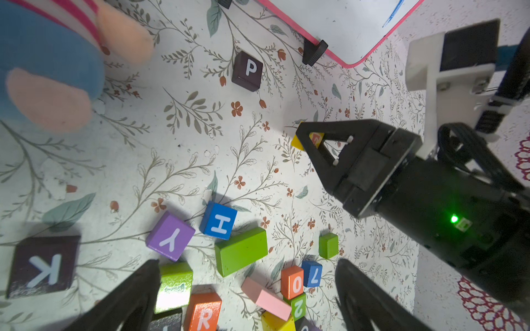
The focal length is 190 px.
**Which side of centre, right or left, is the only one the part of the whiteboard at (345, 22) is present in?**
right

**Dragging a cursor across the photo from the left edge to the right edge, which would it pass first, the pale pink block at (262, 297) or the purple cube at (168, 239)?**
the purple cube

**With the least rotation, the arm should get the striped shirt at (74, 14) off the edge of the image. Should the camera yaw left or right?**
right

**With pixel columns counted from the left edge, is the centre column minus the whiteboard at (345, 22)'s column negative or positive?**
negative

